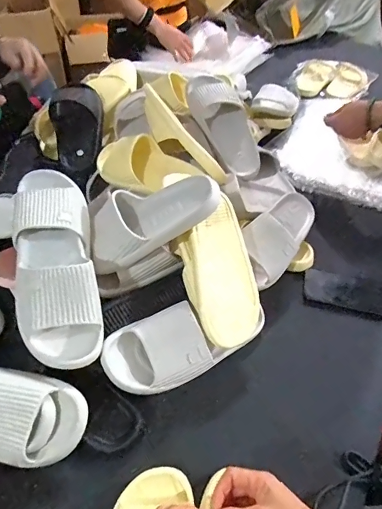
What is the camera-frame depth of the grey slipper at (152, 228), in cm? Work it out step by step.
Opposite edges: (90, 225), (220, 201)
Real size parallel to the image plane ≈ 20.6 cm
Size in pixels = sqrt((220 - 90)^2 + (225 - 201)^2) = 132 px
Focal length ≈ 400 px
Depth = focal length * real size / size in pixels = 400 * 20.6 / 132 = 62.4 cm
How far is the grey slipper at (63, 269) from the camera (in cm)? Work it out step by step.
Opposite edges: (40, 170), (67, 369)
Real size parallel to the image plane ≈ 29.5 cm
Size in pixels = sqrt((67 - 40)^2 + (369 - 170)^2) = 201 px
Depth = focal length * real size / size in pixels = 400 * 29.5 / 201 = 58.7 cm
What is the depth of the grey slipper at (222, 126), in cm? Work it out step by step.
Opposite edges: (195, 77), (257, 174)
Real size parallel to the image plane ≈ 25.7 cm
Size in pixels = sqrt((257 - 195)^2 + (174 - 77)^2) = 115 px
Depth = focal length * real size / size in pixels = 400 * 25.7 / 115 = 89.4 cm
